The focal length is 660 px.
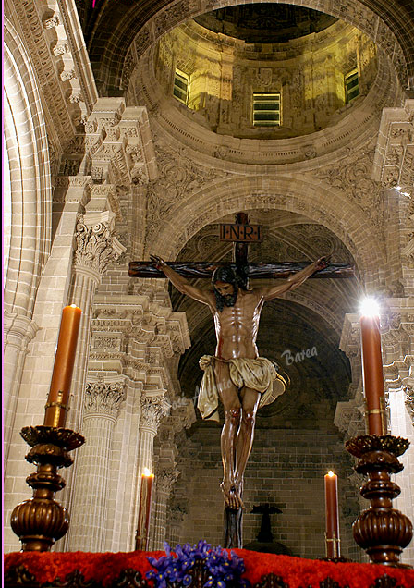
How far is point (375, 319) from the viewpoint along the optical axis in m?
3.76

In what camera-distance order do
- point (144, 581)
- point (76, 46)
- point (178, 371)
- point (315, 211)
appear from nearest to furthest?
point (144, 581) < point (76, 46) < point (315, 211) < point (178, 371)

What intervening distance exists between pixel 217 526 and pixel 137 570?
64.3 ft

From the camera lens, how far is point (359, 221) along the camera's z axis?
47.8ft

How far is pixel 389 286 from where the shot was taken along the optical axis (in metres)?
13.4

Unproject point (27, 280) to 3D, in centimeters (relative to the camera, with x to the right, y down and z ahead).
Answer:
(-203, -15, 747)

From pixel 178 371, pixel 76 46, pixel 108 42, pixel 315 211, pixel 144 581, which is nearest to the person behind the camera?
pixel 144 581

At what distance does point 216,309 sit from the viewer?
5148 mm

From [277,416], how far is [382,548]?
67.1ft

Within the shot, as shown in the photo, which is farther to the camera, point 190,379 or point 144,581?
point 190,379

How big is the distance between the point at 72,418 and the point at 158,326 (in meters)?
6.65

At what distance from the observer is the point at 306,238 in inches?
752

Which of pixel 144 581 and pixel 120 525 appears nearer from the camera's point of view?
pixel 144 581

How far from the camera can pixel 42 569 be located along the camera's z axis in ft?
9.75

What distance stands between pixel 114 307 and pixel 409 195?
244 inches

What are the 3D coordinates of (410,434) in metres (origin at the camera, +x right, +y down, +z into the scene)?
(3.53, 2.42, 11.50)

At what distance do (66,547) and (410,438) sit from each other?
21.9ft

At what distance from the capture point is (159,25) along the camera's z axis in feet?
36.2

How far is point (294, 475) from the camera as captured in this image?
22365 millimetres

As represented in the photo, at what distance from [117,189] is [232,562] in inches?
275

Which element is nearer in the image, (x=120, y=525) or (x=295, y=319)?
(x=120, y=525)

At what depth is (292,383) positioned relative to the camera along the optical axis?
79.1 feet

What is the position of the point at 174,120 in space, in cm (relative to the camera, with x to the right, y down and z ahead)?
(-77, -406, 1544)
